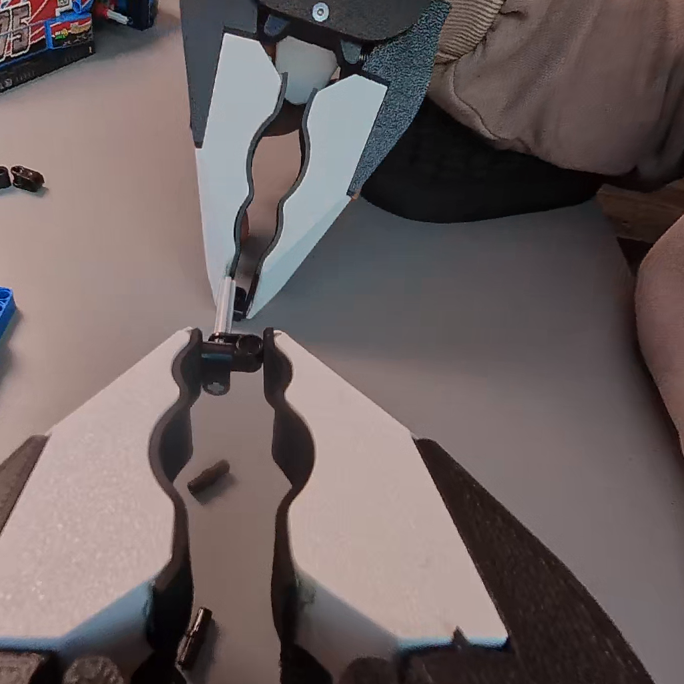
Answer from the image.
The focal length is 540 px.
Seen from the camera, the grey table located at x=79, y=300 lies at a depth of 8.5 inches.
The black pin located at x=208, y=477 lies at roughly 6.9 inches from the camera.
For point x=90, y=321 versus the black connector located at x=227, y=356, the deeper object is point x=90, y=321.
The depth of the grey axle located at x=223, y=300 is 8.1 inches.
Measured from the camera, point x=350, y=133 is 8.6 inches away.
